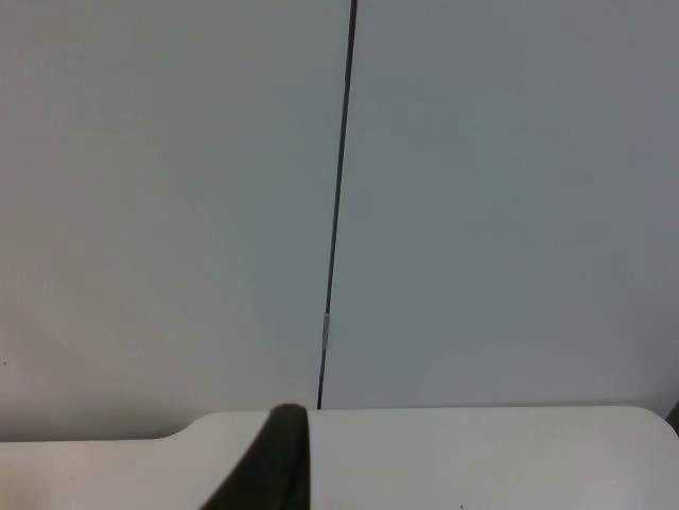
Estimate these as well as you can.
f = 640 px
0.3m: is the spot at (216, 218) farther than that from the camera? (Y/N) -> Y
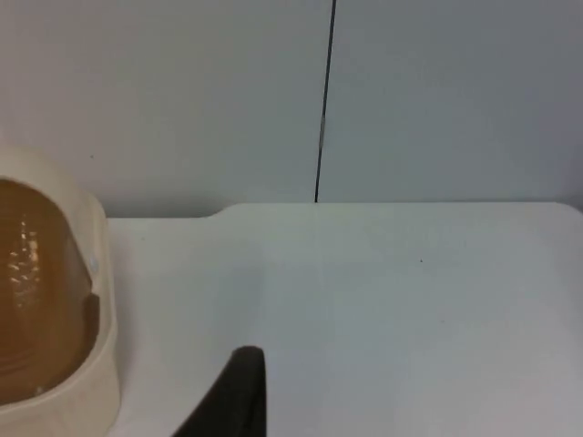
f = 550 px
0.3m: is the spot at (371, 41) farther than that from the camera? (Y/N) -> Y
